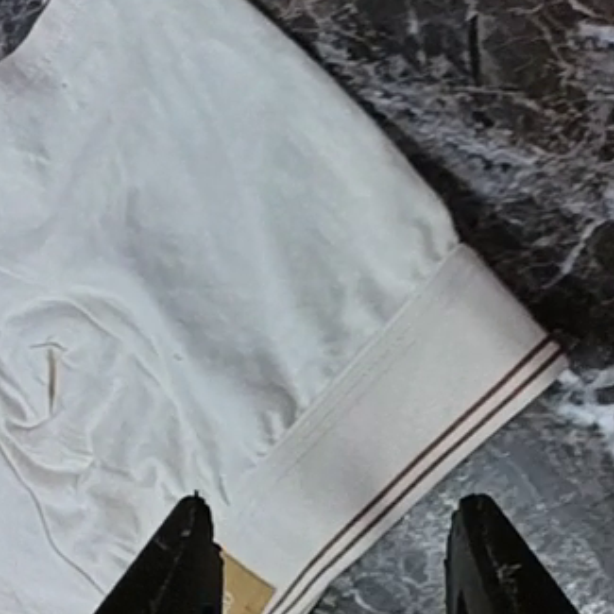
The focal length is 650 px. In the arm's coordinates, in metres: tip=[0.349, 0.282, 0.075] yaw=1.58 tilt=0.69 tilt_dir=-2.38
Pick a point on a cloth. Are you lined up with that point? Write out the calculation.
Cloth: at (203, 289)
Spot straight below the gripper: (444, 463)
Offset right in the picture ≈ -0.075 m
Offset up in the picture ≈ 0.038 m
Picture right, in the arm's axes = (cos(yaw), sin(yaw)) = (cos(1.58), sin(1.58)) = (-0.009, 1.000)
Picture up, in the arm's axes = (-sin(yaw), cos(yaw)) = (-1.000, -0.009)
Move = offset right · picture right + offset up · picture up = -0.075 · (-0.009, 1.000) + 0.038 · (-1.000, -0.009) = (-0.037, -0.075) m
Target = tip + move = (0.349, 0.282) + (-0.037, -0.075) = (0.312, 0.207) m
Distance to move = √((-0.037)² + (-0.075)²) = 0.084 m
Lined up (within 0.02 m)? 0.084 ≥ 0.02, so no
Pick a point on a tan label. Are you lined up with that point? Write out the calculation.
Tan label: at (244, 597)
Spot straight below the gripper: (444, 463)
Offset right in the picture ≈ -0.063 m
Offset up in the picture ≈ -0.056 m
Picture right, in the arm's axes = (cos(yaw), sin(yaw)) = (cos(1.58), sin(1.58)) = (-0.009, 1.000)
Picture up, in the arm's axes = (-sin(yaw), cos(yaw)) = (-1.000, -0.009)
Move = offset right · picture right + offset up · picture up = -0.063 · (-0.009, 1.000) + (-0.056) · (-1.000, -0.009) = (0.057, -0.062) m
Target = tip + move = (0.349, 0.282) + (0.057, -0.062) = (0.406, 0.220) m
Distance to move = √(0.057² + (-0.062)²) = 0.084 m
Lined up (within 0.02 m)? 0.084 ≥ 0.02, so no
